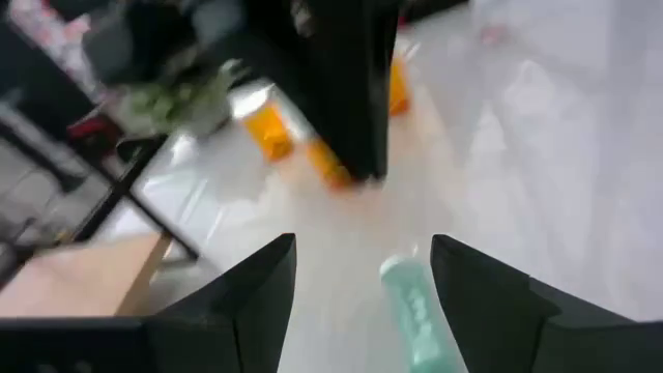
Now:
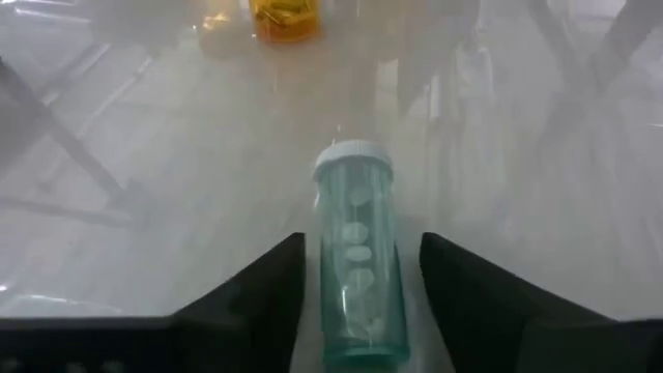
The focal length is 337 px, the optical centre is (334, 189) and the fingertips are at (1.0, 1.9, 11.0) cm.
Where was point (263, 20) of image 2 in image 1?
[328, 178]
